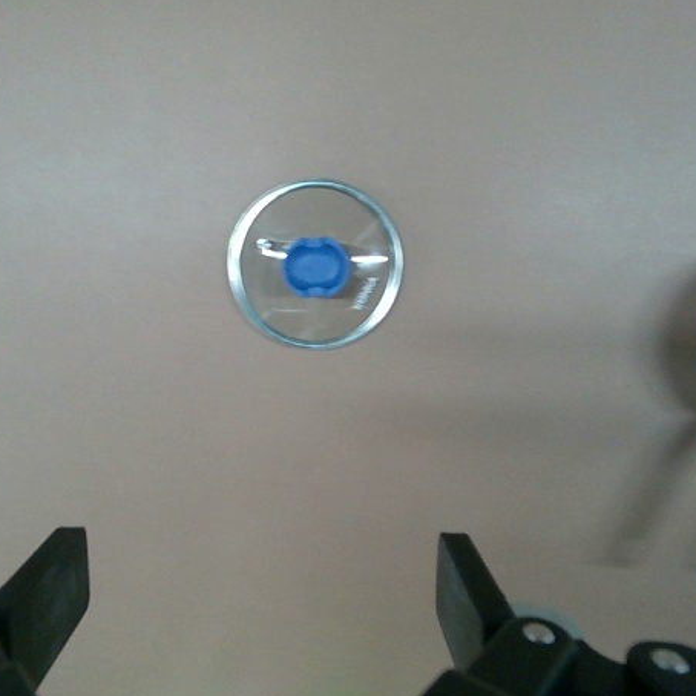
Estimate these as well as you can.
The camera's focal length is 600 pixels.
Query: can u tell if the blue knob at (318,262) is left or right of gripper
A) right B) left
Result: A
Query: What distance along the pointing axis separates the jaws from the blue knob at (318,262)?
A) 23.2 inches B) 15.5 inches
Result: B
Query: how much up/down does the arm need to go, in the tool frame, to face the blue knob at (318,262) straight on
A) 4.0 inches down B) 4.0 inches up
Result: B
